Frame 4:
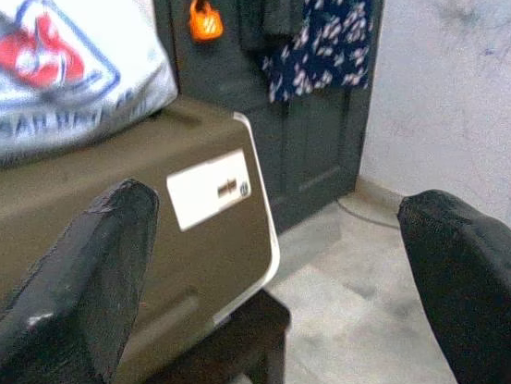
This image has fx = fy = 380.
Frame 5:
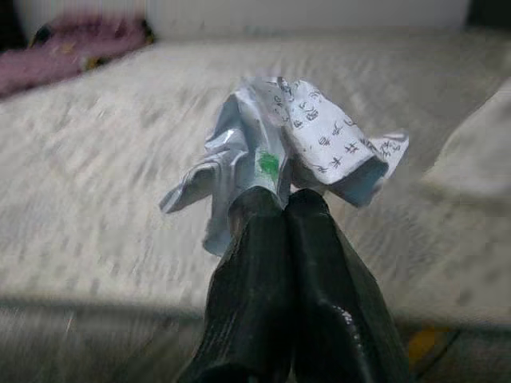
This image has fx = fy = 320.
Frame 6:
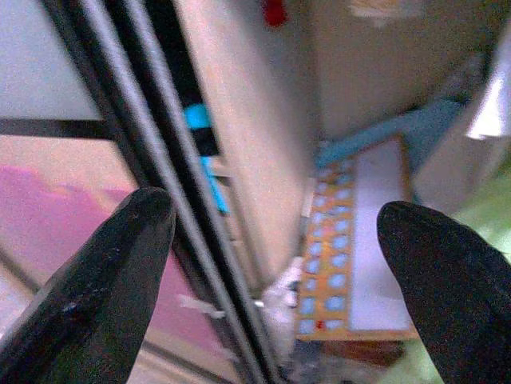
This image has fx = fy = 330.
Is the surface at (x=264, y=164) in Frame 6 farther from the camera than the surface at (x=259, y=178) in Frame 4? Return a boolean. True
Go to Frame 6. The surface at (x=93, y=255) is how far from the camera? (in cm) 6.4
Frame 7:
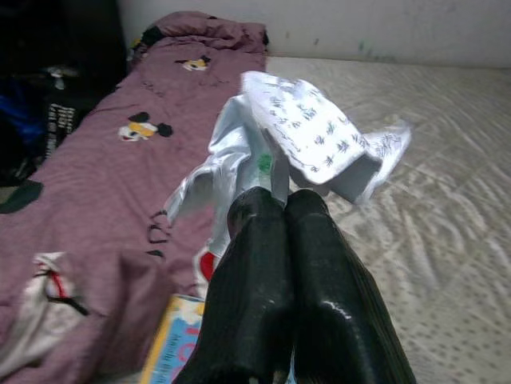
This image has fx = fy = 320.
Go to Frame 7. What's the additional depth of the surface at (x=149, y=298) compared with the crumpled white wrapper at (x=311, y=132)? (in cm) 26.6
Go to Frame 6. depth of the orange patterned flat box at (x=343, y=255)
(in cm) 56.1
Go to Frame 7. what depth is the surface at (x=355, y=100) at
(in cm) 100.4
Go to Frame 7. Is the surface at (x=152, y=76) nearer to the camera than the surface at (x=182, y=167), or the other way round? surface at (x=182, y=167)
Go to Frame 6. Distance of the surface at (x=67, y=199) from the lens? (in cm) 45.6
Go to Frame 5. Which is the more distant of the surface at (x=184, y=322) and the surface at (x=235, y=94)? surface at (x=184, y=322)
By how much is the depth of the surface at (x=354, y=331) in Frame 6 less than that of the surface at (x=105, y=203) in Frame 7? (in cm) 9.0
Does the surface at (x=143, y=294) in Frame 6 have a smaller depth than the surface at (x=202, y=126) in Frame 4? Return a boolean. True
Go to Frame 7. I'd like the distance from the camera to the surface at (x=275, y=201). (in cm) 9.8
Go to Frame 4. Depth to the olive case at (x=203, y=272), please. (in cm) 40.3
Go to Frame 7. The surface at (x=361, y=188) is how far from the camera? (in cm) 10.4
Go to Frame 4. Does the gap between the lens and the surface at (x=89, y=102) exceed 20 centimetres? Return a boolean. True
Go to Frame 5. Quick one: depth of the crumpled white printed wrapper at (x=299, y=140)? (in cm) 11.6
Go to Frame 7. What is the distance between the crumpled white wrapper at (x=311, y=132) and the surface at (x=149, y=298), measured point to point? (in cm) 33.3
